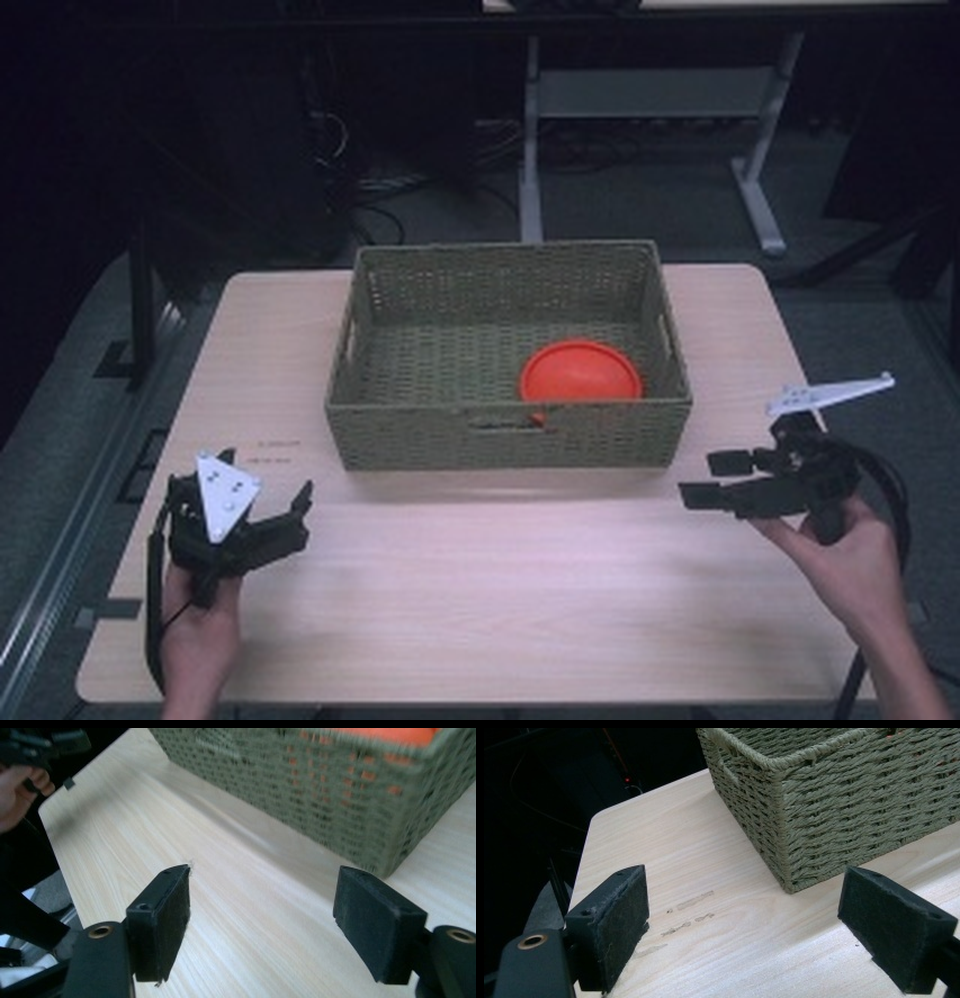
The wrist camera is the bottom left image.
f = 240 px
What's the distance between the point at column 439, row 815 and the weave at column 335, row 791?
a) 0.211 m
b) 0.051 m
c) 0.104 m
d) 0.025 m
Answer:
c) 0.104 m
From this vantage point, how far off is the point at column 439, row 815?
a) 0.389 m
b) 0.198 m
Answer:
b) 0.198 m
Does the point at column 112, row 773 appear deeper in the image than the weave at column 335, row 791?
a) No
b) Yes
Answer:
b) Yes
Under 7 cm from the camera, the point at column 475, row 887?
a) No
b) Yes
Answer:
a) No
